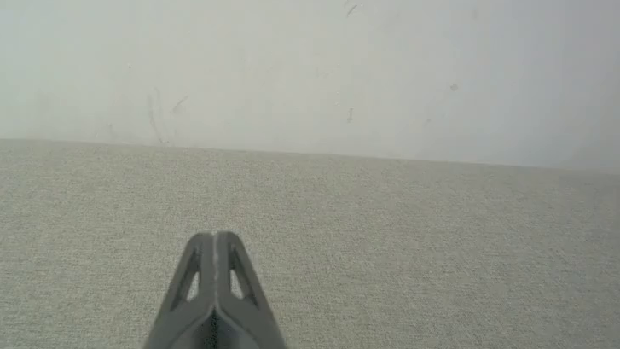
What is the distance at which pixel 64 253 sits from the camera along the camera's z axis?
9.73 inches

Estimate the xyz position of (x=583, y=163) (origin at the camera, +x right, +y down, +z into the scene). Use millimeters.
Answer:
(406, -16, 707)

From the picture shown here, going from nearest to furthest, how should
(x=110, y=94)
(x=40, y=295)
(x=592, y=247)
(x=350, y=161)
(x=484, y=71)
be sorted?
(x=40, y=295), (x=592, y=247), (x=350, y=161), (x=110, y=94), (x=484, y=71)

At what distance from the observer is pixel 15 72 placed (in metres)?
0.488

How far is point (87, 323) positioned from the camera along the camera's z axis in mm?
206

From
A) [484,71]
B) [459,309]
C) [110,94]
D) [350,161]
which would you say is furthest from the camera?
[484,71]

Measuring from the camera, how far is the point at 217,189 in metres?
0.348

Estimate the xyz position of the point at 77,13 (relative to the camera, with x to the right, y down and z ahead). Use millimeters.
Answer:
(-277, -195, 464)

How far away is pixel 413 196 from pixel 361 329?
17.2 centimetres

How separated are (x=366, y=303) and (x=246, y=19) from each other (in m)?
0.378

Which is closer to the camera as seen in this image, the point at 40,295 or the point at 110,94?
the point at 40,295

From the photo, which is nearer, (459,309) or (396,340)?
(396,340)

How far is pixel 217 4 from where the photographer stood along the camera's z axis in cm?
49.0

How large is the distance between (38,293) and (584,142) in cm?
73.1

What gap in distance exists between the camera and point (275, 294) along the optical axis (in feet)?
0.816

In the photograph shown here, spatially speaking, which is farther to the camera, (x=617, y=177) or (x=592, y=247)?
(x=617, y=177)

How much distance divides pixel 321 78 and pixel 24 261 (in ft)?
1.388

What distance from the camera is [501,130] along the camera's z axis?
65.3cm

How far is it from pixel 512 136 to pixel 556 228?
31.5cm

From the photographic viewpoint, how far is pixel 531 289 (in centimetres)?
29.7

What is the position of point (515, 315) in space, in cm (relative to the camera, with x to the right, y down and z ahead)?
(12.1, 8.4, 27.3)

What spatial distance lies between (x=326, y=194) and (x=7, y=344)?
0.833ft

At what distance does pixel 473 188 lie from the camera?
0.421 metres
